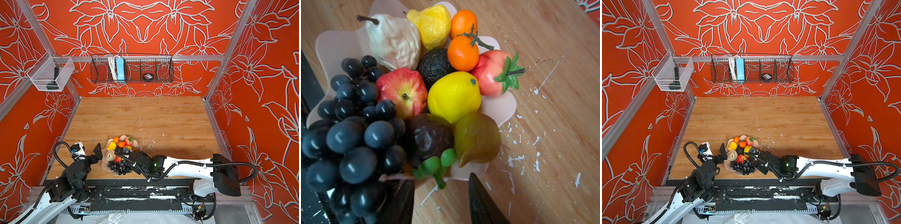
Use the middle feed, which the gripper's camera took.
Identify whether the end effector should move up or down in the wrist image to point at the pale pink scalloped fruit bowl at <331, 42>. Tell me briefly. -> That's a move up.
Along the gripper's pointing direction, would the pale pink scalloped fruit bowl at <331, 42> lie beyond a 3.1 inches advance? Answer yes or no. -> Yes.
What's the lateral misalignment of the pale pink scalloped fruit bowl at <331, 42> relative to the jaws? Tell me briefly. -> Something like 5.1 inches left.
